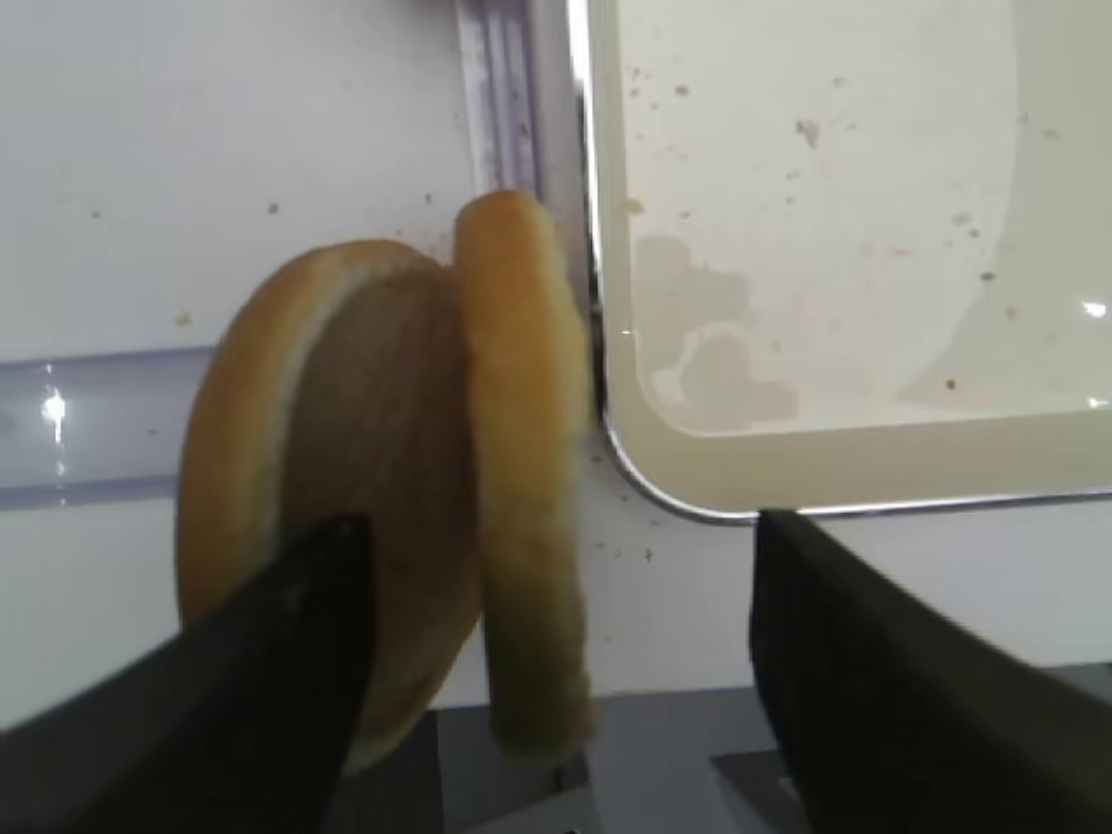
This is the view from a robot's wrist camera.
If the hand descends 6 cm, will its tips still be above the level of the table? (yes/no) yes
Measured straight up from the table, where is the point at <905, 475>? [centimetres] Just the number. 1.8
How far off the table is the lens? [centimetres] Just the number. 18.9
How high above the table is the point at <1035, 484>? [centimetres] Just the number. 2.2
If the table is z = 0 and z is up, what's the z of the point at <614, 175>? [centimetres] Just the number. 0.0
